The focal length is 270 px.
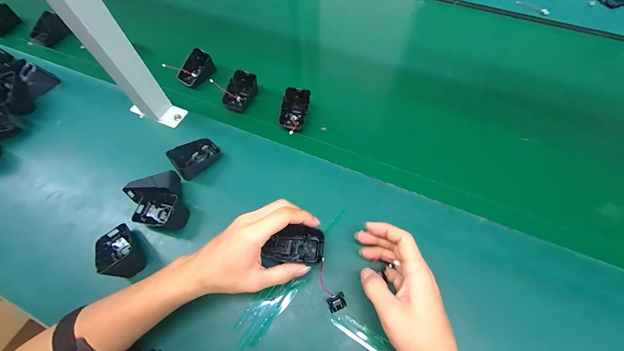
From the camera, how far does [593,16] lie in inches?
23.31

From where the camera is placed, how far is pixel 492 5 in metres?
0.632

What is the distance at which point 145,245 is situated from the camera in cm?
38.0

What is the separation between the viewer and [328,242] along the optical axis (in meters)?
0.372

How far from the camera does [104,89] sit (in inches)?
20.47

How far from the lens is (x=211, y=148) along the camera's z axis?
1.483 feet

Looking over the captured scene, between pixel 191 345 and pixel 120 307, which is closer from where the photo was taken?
pixel 120 307

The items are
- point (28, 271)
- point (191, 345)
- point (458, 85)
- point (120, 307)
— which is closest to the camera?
point (120, 307)

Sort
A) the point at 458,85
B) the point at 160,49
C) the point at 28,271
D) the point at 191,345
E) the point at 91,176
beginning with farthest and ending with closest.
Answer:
the point at 160,49 > the point at 458,85 > the point at 91,176 > the point at 28,271 > the point at 191,345

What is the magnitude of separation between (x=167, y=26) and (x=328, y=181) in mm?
566

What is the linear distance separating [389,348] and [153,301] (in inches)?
10.15

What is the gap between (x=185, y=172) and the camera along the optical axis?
0.423m

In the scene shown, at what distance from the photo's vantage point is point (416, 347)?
0.757 ft

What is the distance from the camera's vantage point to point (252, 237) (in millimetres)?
280

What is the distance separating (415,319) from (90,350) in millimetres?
307

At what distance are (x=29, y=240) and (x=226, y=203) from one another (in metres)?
0.267

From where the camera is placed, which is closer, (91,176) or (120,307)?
(120,307)

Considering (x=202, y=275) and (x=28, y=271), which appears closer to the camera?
(x=202, y=275)

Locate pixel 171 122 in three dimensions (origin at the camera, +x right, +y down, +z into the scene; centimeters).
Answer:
(-24.5, -9.2, 47.8)

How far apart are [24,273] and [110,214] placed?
11.9 centimetres

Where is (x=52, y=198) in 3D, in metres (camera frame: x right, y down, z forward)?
(-0.393, 0.035, 0.415)

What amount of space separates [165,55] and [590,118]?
0.890 meters

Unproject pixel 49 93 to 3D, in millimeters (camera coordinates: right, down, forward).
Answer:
(-480, -149, 501)
